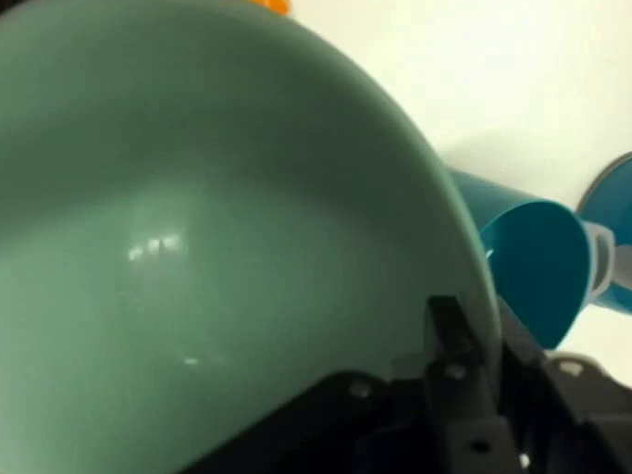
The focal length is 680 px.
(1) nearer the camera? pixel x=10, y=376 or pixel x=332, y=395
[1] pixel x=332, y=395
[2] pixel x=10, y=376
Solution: 1
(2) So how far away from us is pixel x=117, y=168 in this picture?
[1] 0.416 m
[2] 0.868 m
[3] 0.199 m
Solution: 3
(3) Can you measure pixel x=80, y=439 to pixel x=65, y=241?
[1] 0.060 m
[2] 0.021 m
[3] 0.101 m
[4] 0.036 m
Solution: 1
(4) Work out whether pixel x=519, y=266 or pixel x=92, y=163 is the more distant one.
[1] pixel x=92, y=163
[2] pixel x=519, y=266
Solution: 2
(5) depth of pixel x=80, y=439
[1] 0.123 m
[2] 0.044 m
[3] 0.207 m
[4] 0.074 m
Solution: 3
